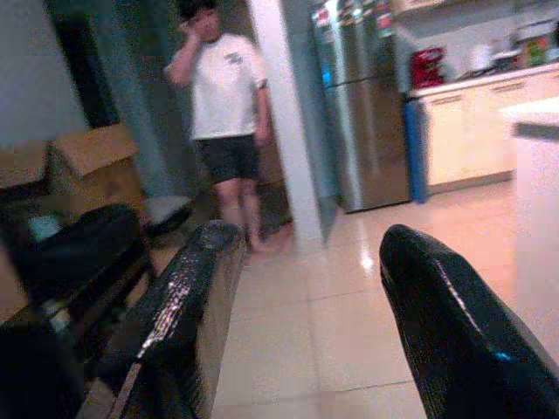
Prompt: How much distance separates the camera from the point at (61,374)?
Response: 875 millimetres

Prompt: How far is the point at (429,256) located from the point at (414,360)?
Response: 24 millimetres

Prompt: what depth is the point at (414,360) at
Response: 80 millimetres

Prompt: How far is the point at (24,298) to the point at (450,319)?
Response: 1125 millimetres

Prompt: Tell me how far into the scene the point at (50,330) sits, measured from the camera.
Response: 852 millimetres

